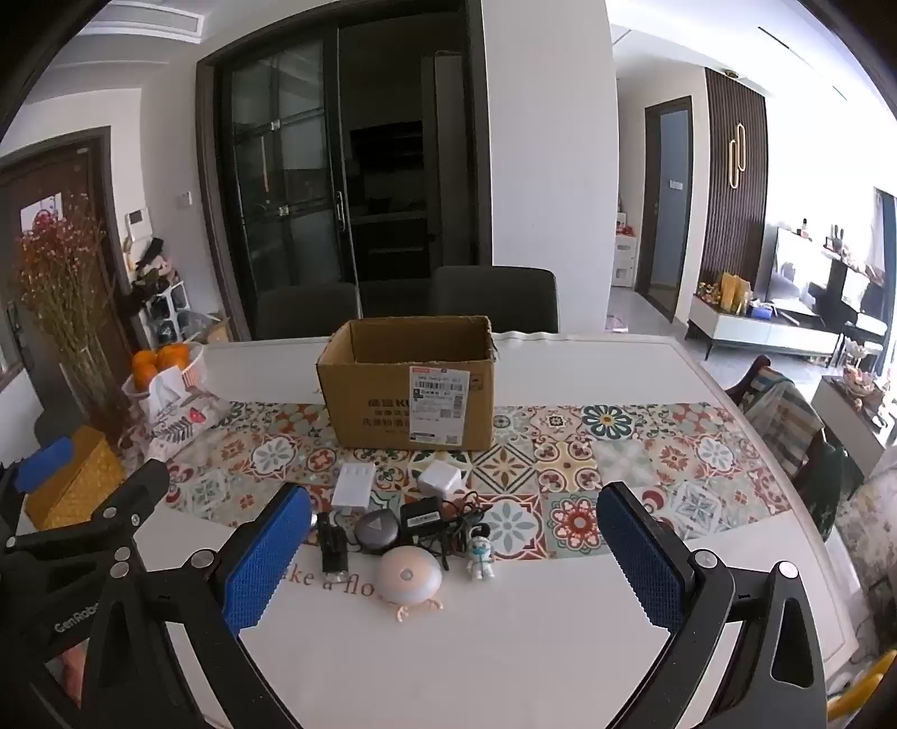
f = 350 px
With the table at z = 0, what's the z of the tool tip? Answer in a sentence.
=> The drop is 261 millimetres.
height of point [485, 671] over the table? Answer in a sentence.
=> It's 0 millimetres up.
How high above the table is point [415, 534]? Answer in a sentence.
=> It's 22 millimetres up.
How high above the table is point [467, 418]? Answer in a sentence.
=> It's 71 millimetres up.
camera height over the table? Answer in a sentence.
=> The camera is at 363 millimetres.
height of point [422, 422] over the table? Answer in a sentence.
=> It's 67 millimetres up.
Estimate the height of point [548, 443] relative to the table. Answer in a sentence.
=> Its height is 0 millimetres.
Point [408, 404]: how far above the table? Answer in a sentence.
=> Its height is 97 millimetres.
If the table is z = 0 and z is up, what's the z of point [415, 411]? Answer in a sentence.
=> Its height is 85 millimetres.
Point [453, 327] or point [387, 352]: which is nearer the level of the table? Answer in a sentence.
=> It's point [387, 352].
